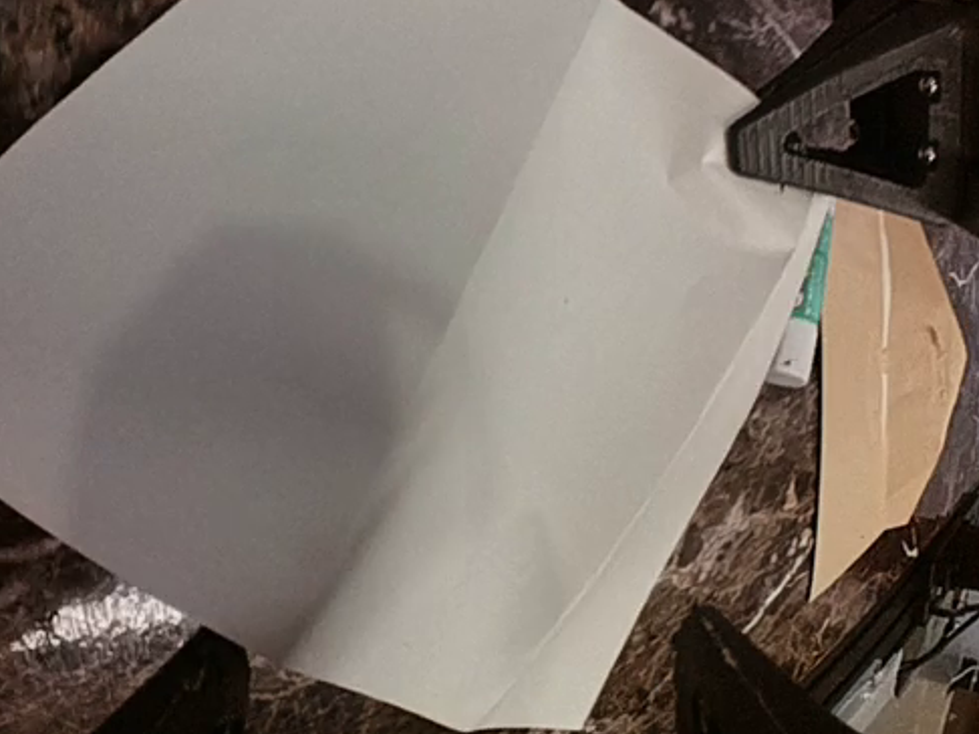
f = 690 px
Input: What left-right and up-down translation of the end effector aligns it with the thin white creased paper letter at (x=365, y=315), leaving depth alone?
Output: 0.9 inches to the left, 0.6 inches up
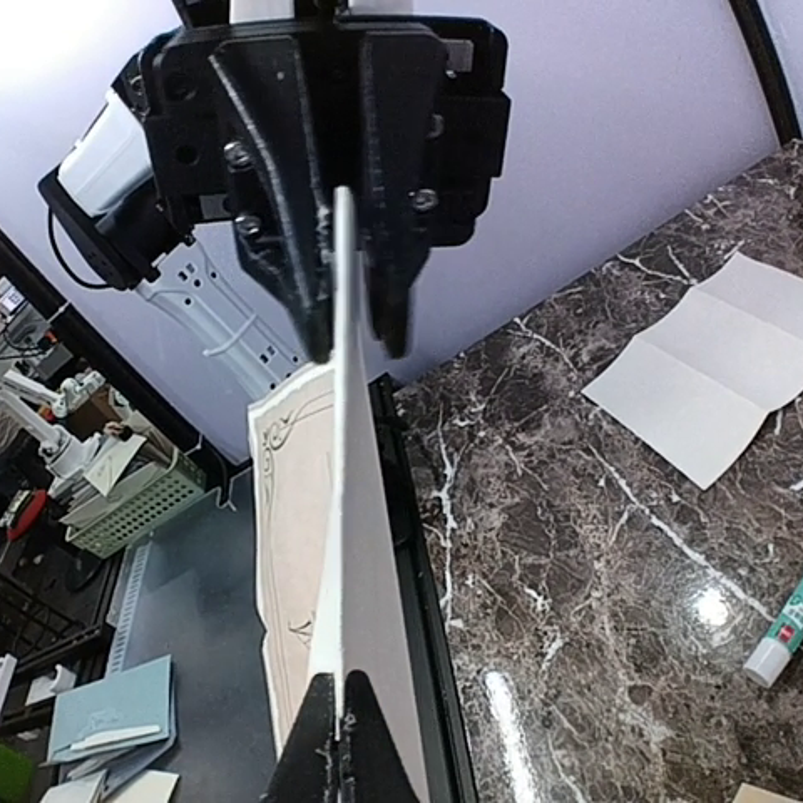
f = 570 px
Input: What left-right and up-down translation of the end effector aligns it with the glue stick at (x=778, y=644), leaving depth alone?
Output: 10.4 inches to the right, 6.0 inches down
